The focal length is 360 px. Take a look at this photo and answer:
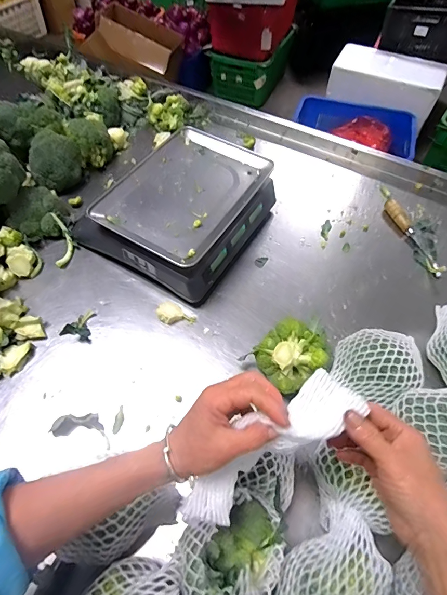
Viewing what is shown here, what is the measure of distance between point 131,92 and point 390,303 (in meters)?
0.897

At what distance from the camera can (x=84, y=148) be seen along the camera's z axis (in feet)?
2.776

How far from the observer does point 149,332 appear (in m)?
0.658

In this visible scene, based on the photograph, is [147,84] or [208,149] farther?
[147,84]

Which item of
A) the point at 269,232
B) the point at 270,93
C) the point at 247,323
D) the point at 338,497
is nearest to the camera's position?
the point at 338,497

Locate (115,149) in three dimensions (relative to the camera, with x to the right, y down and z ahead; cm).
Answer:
(-27.9, -38.1, 91.7)

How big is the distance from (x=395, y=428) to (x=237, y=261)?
473 millimetres

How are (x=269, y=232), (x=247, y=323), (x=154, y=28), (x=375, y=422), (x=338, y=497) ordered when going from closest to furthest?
(x=375, y=422)
(x=338, y=497)
(x=247, y=323)
(x=269, y=232)
(x=154, y=28)

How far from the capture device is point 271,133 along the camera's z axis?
3.191 feet

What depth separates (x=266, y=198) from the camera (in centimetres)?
75.8

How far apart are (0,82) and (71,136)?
77.1 cm

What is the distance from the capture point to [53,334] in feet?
2.132

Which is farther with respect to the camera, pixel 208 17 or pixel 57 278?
pixel 208 17

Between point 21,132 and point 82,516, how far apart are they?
818mm

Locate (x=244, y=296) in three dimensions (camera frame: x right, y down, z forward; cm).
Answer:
(4.1, -0.3, 70.0)

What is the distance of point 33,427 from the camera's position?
0.566 m

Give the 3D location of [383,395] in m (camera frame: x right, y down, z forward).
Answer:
(0.231, 0.141, 0.514)

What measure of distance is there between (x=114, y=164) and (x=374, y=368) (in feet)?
2.573

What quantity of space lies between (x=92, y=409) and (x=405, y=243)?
69.5 cm

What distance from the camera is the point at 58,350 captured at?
2.085 ft

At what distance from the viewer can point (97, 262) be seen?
746mm

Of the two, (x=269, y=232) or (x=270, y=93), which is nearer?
(x=269, y=232)

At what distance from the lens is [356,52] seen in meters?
1.861
